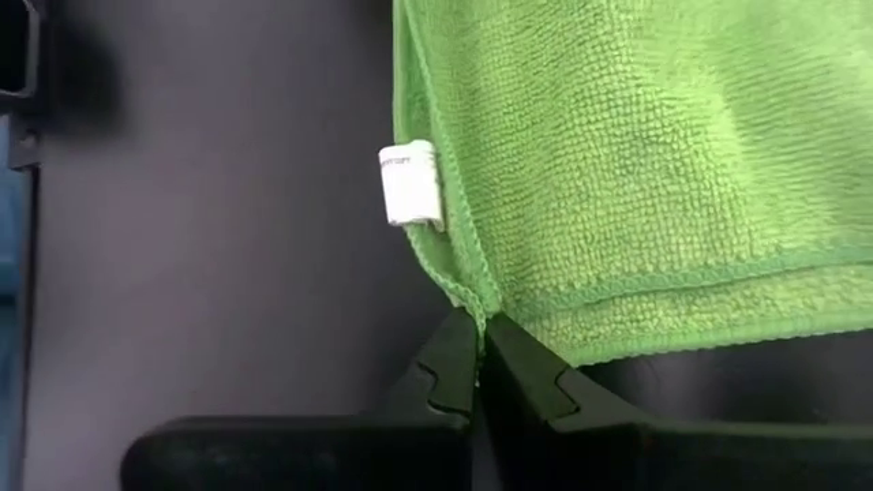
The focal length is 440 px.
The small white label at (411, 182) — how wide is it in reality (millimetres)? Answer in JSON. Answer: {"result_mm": 15}
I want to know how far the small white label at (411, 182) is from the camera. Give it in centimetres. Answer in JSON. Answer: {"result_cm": 12.0}
